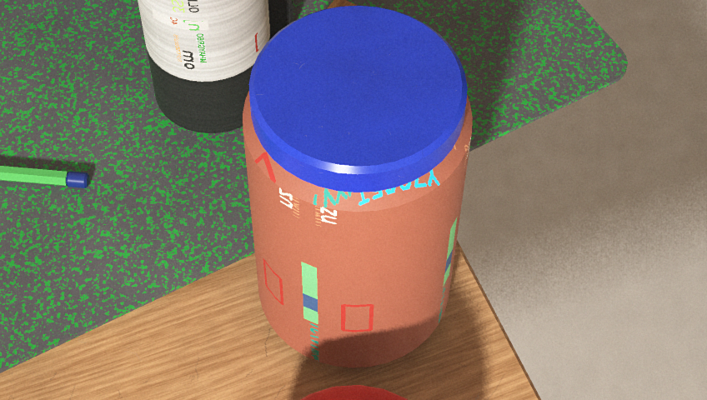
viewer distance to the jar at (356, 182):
452mm
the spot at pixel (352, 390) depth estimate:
493mm
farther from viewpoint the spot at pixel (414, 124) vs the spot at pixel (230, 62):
the spot at pixel (230, 62)
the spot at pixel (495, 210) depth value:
1664mm
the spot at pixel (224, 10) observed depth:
571mm
